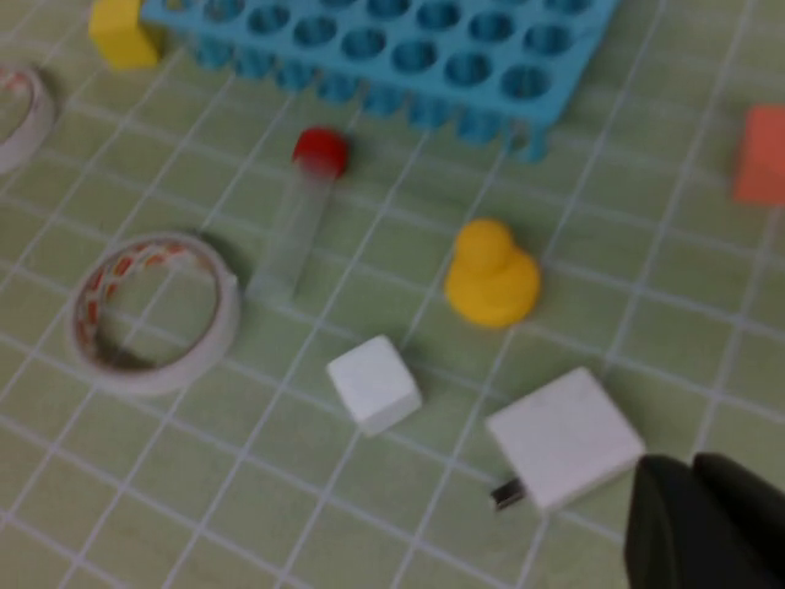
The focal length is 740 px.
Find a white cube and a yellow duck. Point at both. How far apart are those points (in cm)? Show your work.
White cube: pixel (374, 383), depth ≈ 34.5 cm
Yellow duck: pixel (492, 287), depth ≈ 36.3 cm
Gap in the image plane ≈ 7.3 cm
Depth gap = 36.3 − 34.5 = 1.8 cm
Total distance = √(gap in the image plane² + depth gap²) = √(7.3² + 1.8²) = 7.5 cm
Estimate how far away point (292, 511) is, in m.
0.353
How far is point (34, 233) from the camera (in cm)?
45.9
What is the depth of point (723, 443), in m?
0.331
